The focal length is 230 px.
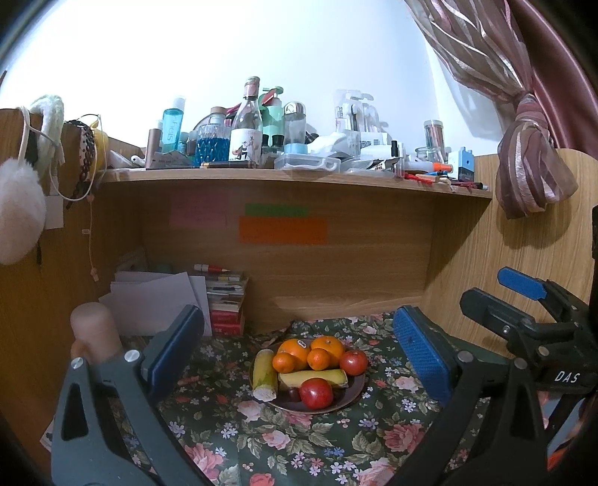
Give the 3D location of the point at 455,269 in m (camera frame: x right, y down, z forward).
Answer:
(0.391, 0.070, 0.479)

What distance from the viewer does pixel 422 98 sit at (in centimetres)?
52.6

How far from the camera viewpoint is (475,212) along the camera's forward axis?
0.407 m

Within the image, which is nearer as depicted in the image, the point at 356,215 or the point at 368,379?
the point at 368,379

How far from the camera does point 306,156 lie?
297 mm

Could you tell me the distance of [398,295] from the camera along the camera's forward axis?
1.981 feet

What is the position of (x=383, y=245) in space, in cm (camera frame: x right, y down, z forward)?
(22.0, 1.1, 57.2)

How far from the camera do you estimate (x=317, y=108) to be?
0.504 m

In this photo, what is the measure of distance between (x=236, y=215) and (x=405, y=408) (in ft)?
1.683

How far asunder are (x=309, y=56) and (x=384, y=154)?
380 millimetres

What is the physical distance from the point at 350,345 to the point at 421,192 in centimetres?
34.3

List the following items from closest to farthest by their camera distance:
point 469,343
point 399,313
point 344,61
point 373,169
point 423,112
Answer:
point 399,313, point 373,169, point 469,343, point 344,61, point 423,112

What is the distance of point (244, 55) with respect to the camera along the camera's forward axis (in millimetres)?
451

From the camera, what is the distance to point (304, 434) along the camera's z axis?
225mm

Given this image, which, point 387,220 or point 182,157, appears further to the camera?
point 387,220

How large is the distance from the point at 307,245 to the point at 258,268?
0.129 meters

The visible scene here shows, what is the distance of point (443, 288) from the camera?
521mm

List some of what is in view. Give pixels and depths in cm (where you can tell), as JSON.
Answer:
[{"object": "dark plate", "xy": [353, 393], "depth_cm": 29.2}, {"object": "pink cylinder", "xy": [95, 329]}]
